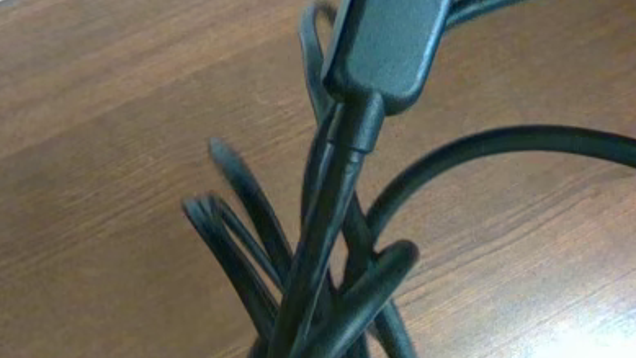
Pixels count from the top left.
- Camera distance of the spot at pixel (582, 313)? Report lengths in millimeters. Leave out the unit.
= 475
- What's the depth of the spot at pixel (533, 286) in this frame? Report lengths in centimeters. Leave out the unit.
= 47.6
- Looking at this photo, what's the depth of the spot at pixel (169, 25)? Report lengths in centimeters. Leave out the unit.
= 50.2
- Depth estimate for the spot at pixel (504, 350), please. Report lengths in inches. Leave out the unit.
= 17.9
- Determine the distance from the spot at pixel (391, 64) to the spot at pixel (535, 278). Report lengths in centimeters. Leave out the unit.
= 43.7
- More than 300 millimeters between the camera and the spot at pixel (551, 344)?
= Yep.
